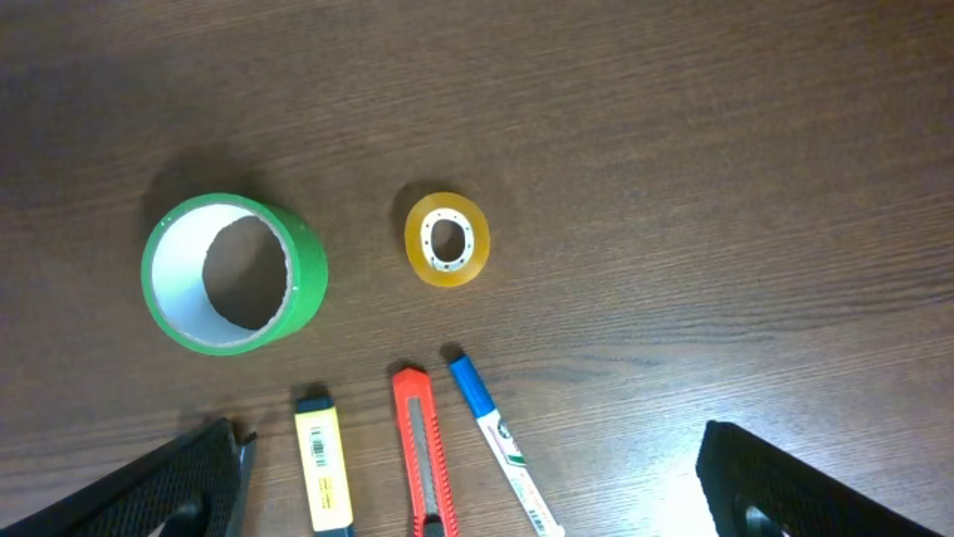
Fingertips to the yellow highlighter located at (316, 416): how far? -> 23.5 centimeters.
how far is the yellow tape roll located at (441, 206) off the gripper centerline, left or right? -> 2.0 centimeters to the left.
How far ahead of your fingertips is the yellow tape roll located at (441, 206), counting only the way the gripper faces? -> 21.0 centimeters.
Give the lateral move that would center the gripper on the blue marker. -> 1.1 centimeters to the right.
How far do I need to slide sideways to line up with the green-rimmed tape roll located at (187, 318)? -> 16.7 centimeters to the left.
From the tips of the fingers, how far forward along the approach axis is the blue marker? -> 16.1 centimeters.
